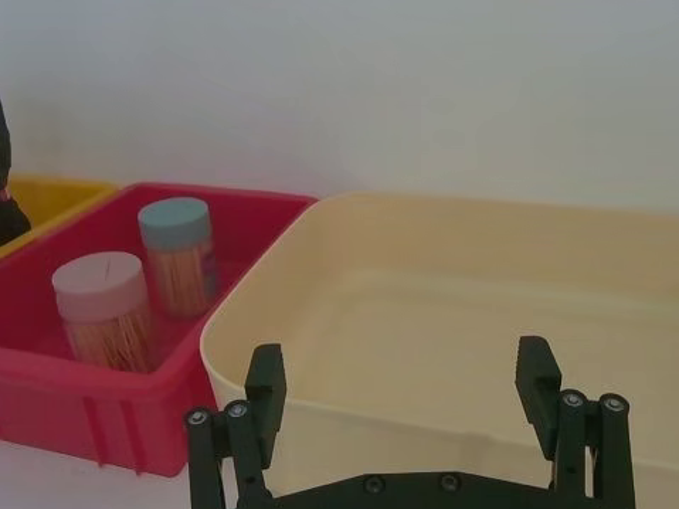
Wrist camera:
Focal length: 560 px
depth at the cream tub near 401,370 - 14.9 in
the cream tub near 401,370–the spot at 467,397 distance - 1.9 in
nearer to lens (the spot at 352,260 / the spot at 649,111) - the spot at 649,111
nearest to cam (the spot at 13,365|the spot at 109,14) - the spot at 13,365
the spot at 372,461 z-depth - 8.6 in
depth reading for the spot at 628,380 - 14.1 in
